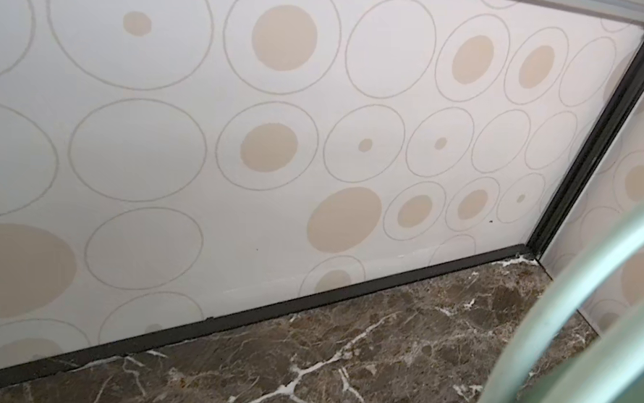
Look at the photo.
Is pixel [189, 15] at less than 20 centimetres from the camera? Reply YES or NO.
NO.
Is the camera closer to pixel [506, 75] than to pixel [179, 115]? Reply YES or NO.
NO.
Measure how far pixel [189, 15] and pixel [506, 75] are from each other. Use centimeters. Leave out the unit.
36.1
